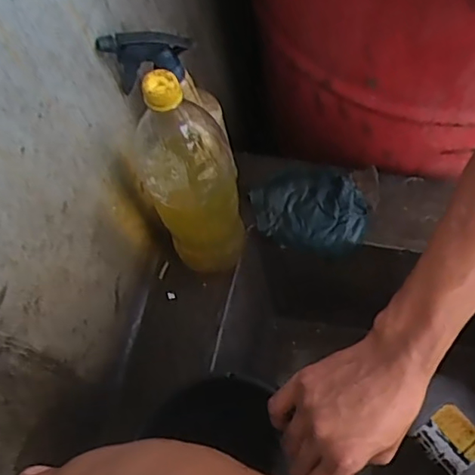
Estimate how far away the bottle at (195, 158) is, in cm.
57.9
